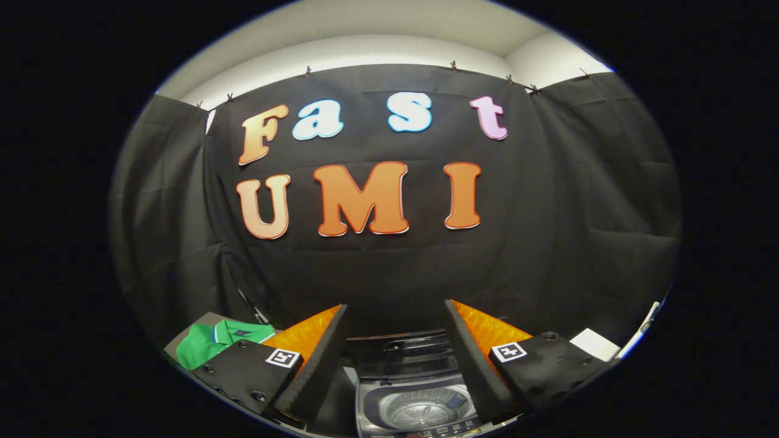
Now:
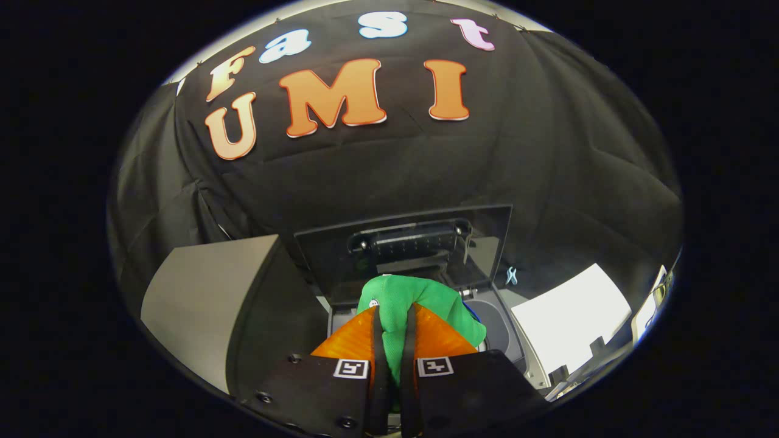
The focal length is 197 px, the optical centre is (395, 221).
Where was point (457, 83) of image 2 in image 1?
[472, 188]
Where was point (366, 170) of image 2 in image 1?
[386, 273]
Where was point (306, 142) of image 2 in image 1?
[335, 242]
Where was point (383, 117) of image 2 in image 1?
[406, 228]
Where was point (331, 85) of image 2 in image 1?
[362, 189]
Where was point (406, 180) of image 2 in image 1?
[421, 283]
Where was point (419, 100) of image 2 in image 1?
[437, 209]
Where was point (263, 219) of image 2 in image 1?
[284, 297]
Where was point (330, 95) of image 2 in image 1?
[361, 200]
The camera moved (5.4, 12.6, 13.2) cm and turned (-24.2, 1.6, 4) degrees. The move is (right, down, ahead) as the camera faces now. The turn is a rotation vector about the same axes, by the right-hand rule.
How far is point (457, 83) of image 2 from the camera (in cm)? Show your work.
In image 1: (472, 188)
Lens distortion: too large to triangulate
Estimated depth ≈ 56.0 cm
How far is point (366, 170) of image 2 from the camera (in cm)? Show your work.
In image 1: (386, 273)
Lens distortion: too large to triangulate
Estimated depth ≈ 72.8 cm
